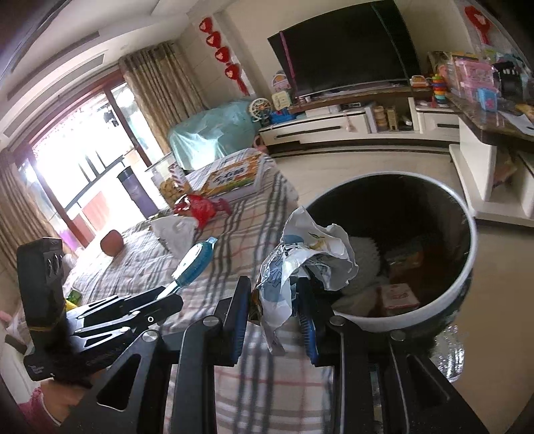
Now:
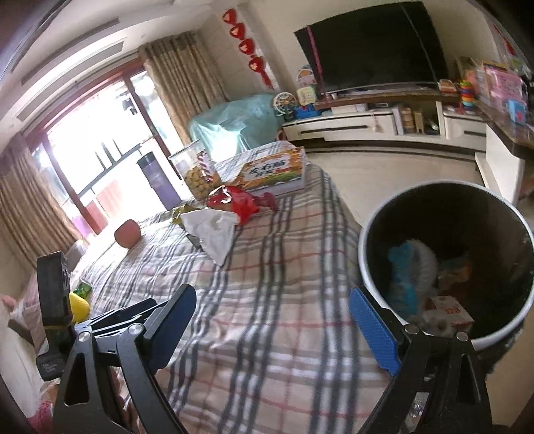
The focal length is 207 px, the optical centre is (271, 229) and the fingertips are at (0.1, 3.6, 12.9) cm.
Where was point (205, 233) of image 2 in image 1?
[169, 236]
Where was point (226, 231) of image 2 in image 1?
[187, 233]
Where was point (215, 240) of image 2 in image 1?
[178, 242]
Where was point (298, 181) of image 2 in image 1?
[251, 186]
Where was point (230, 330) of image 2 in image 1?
[186, 313]
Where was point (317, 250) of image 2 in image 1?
[254, 244]
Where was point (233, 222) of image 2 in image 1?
[192, 226]
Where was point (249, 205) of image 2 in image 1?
[208, 210]
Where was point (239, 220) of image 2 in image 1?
[198, 223]
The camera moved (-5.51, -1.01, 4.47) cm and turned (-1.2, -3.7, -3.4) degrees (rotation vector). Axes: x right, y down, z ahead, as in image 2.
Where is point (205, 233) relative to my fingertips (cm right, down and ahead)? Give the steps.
Same point in image 1: (169, 236)
Lens distortion: too large to triangulate
Depth ≈ 26.6 cm
Right of the camera ≈ -8.7 cm
Down from the camera ≈ 0.6 cm
From the fingertips = (right, down, depth) - fingertips = (-8.7, 0.6, 26.6) - (0.1, 3.6, 12.9) = (-8.8, -3.0, 13.7) cm
Would closing now pinch that exact spot? no
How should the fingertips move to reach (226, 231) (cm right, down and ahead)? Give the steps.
Same point in image 1: (187, 233)
Lens distortion: too large to triangulate
Depth ≈ 28.0 cm
Right of the camera = (x - centre x) × depth / focal length = (226 - 271) × 28.0 / 207 = -6.1 cm
Down from the camera = (y - centre y) × depth / focal length = (231 - 229) × 28.0 / 207 = 0.3 cm
From the fingertips = (right, down, depth) - fingertips = (-6.1, 0.3, 28.0) - (0.1, 3.6, 12.9) = (-6.2, -3.3, 15.1) cm
Would closing now pinch that exact spot? no
